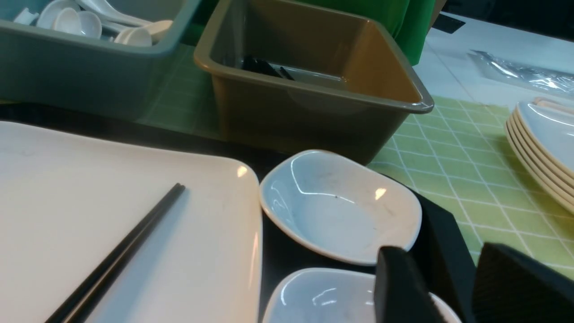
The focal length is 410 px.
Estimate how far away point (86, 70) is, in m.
0.371
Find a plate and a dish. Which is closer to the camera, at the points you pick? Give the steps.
Plate: pixel (84, 184), depth ≈ 32.0 cm
Dish: pixel (345, 211), depth ≈ 36.7 cm
Compare the depths: 32.0 < 36.7
Answer: plate
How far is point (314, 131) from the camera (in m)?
0.406
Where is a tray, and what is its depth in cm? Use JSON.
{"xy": [439, 251], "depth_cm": 30.1}
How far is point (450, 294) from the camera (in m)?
0.273
